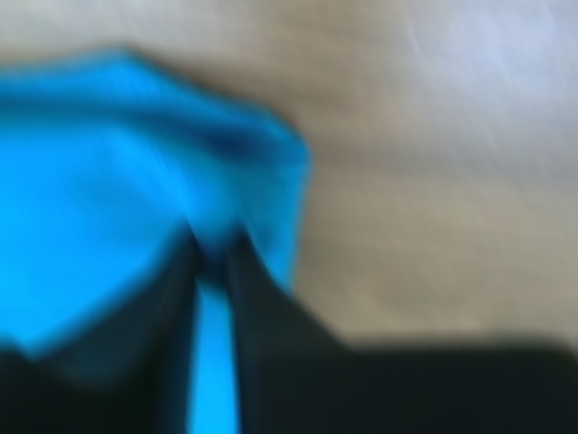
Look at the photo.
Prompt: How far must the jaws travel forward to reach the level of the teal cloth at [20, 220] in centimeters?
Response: The forward offset of the teal cloth at [20, 220] from the gripper's fingertips along the gripper's axis is 0.9 cm.

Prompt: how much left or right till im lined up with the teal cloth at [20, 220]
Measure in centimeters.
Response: With respect to the gripper tips, the lateral displacement of the teal cloth at [20, 220] is 5.1 cm left.

